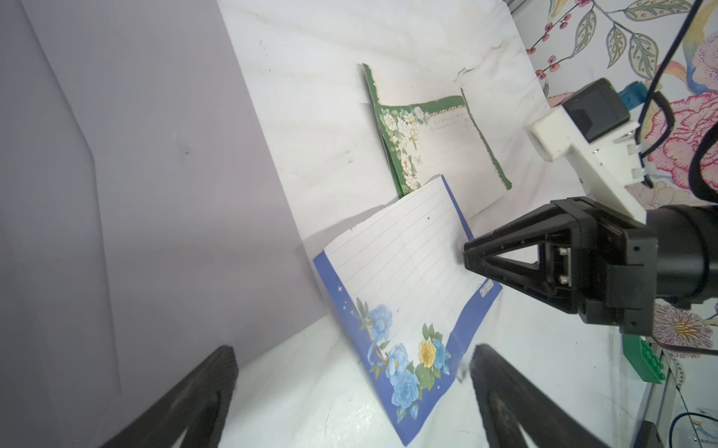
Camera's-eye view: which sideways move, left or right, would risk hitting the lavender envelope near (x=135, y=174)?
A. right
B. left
B
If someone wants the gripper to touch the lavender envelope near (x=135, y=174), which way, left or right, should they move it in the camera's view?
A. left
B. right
A
